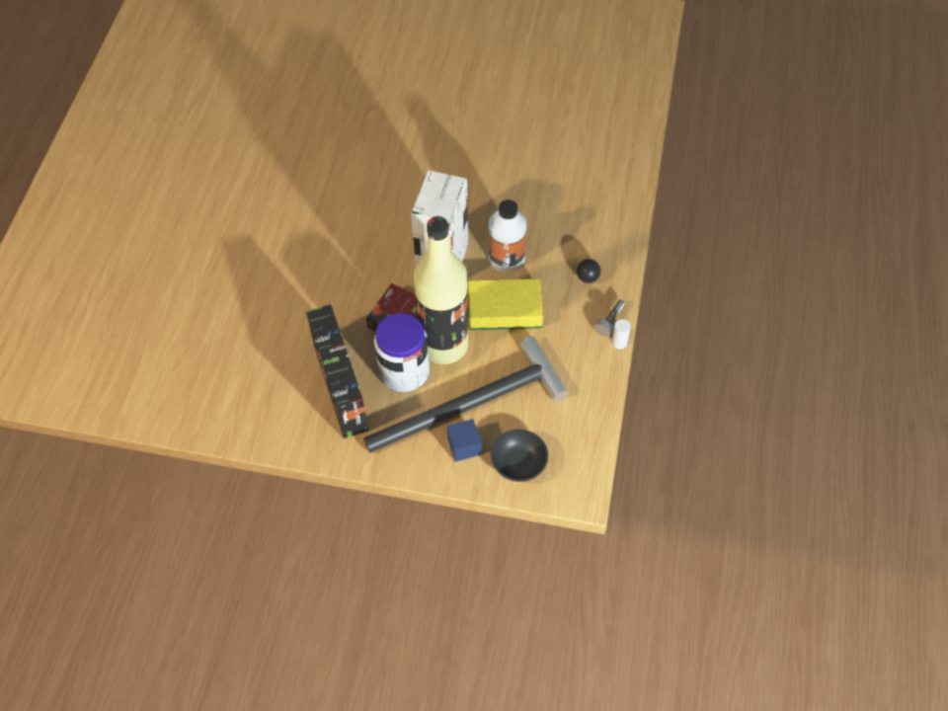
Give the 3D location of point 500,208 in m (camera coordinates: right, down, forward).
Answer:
(0.040, -0.227, 1.819)

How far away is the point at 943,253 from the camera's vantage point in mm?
2941

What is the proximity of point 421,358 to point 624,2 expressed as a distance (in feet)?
3.026

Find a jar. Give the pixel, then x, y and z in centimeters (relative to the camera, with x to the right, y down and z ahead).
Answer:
(402, 352), at (-10.4, -0.5, 170.8)

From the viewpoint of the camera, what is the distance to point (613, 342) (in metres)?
1.835

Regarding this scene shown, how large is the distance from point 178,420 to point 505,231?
57.7 centimetres

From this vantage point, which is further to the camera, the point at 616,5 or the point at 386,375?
the point at 616,5

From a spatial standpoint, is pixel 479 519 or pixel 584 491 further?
pixel 479 519

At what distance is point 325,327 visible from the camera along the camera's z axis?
1.748 meters

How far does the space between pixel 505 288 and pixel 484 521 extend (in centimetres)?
85.1

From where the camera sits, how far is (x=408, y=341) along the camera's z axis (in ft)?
5.635

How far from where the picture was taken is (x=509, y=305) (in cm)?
184.4

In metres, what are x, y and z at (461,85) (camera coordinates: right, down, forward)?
(-0.022, -0.490, 2.137)

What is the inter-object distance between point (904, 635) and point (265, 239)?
153.1 centimetres

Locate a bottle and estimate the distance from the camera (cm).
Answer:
(441, 295), 166.8 cm

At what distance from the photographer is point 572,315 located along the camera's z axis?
1.872 metres

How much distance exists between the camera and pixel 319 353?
1.725m

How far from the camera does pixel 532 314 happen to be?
1.834 metres

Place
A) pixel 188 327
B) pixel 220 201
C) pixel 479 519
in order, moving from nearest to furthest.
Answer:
pixel 188 327
pixel 220 201
pixel 479 519
